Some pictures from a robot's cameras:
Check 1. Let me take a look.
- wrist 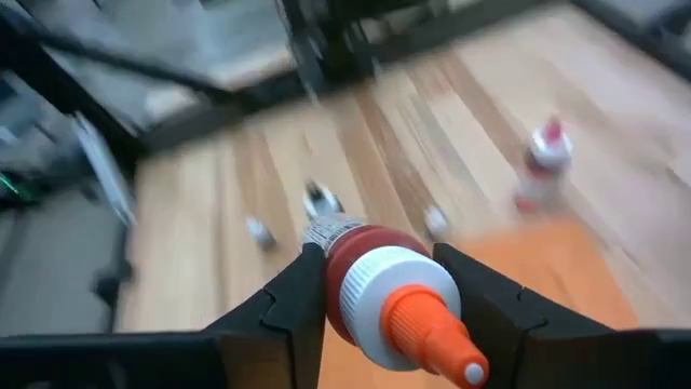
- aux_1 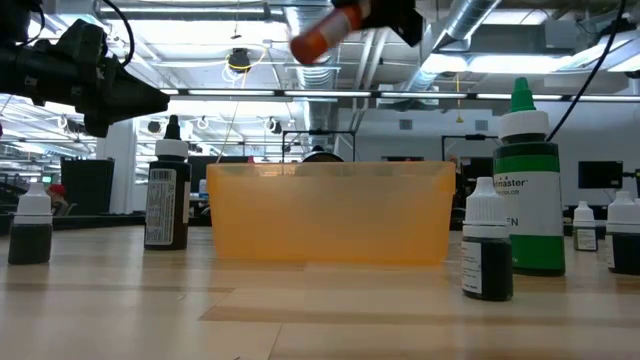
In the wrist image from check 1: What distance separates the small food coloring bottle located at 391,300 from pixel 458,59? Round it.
Somewhere around 53 centimetres.
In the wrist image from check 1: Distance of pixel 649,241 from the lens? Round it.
I'd say 32 centimetres.
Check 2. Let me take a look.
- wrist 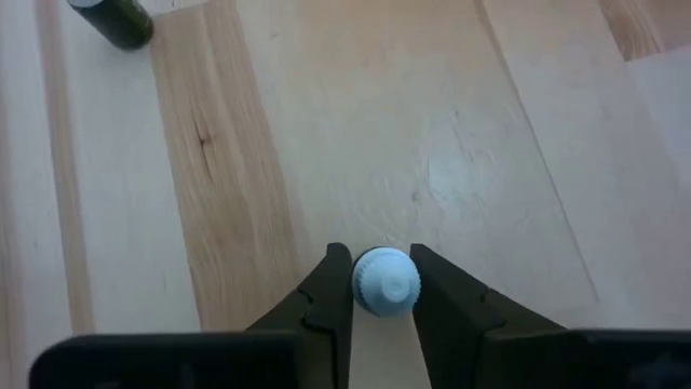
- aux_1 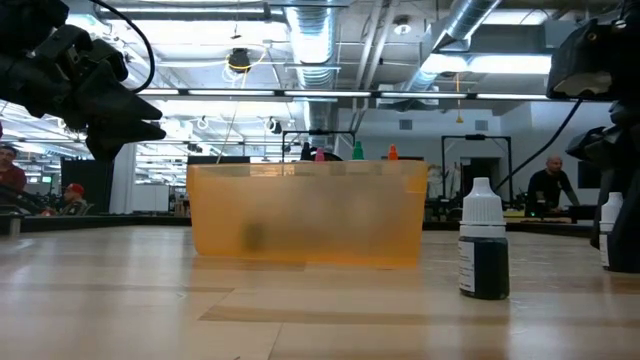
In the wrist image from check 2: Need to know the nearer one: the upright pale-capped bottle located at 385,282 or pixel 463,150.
It's the upright pale-capped bottle located at 385,282.
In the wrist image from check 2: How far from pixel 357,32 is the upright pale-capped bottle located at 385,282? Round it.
roughly 10 centimetres
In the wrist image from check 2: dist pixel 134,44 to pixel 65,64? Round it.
That's roughly 3 centimetres.
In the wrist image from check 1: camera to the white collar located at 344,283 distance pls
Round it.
The camera is 9 centimetres from the white collar located at 344,283.
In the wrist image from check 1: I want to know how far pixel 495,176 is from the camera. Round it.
Approximately 40 centimetres.
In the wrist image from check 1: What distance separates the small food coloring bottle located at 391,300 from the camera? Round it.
I'd estimate 8 centimetres.
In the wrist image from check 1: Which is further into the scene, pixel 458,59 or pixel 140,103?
Pixel 140,103 is the farther one.
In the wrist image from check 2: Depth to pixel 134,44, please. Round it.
I'd estimate 14 centimetres.
